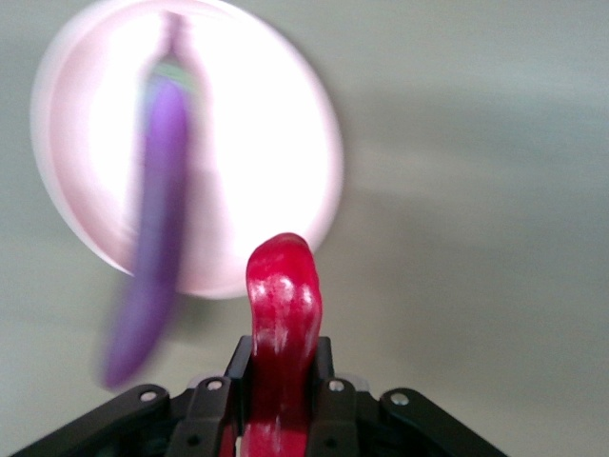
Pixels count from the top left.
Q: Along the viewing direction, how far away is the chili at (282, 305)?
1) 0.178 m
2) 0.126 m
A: 2
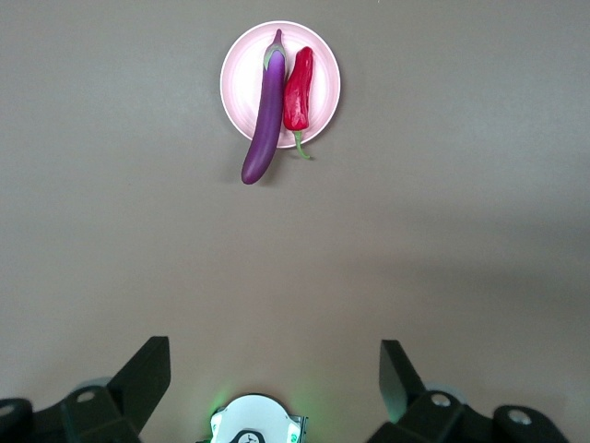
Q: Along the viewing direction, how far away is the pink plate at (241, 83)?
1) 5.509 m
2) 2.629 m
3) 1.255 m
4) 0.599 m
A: 4
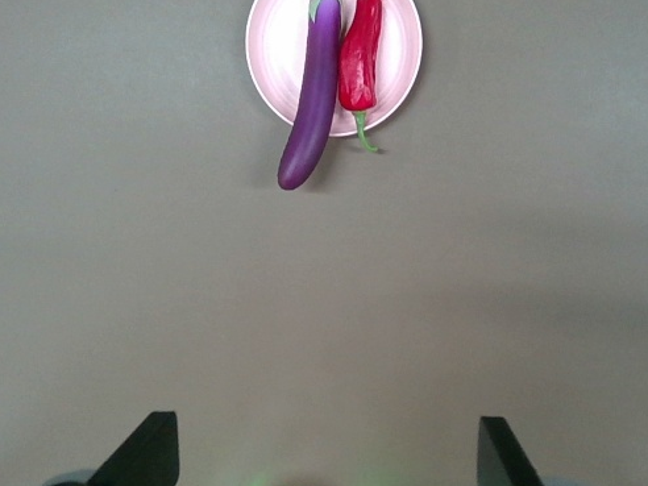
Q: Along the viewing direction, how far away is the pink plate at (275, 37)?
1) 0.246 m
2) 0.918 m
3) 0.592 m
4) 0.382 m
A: 3
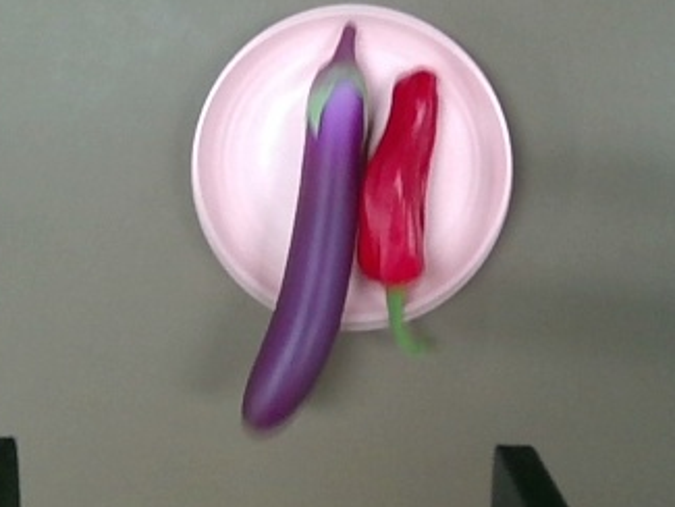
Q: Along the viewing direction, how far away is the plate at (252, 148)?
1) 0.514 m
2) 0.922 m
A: 1
